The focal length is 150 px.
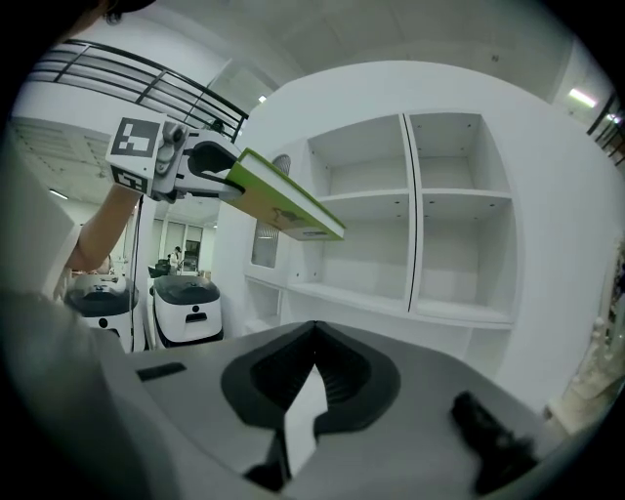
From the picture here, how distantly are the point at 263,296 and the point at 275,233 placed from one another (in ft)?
1.233

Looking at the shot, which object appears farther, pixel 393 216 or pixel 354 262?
pixel 354 262

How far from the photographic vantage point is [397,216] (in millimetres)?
516

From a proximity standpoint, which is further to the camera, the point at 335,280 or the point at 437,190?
the point at 335,280

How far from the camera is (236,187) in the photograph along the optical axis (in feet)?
0.645

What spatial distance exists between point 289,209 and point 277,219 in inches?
2.34

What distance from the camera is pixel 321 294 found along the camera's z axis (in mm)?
468

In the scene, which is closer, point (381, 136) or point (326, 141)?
point (381, 136)

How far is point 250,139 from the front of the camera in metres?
1.580

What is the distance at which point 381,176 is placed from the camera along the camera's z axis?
1.998 feet

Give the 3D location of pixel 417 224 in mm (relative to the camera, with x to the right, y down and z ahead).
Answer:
(259, -62, 323)

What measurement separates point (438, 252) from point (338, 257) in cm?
42.5

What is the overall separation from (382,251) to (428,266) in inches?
7.49

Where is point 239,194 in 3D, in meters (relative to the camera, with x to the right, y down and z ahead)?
(-0.115, -0.084, 0.208)

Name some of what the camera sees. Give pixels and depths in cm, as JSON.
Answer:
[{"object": "book", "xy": [284, 200], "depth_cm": 21.9}]

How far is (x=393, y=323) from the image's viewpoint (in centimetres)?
52.6

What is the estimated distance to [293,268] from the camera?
0.565 meters

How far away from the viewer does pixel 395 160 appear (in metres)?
0.573
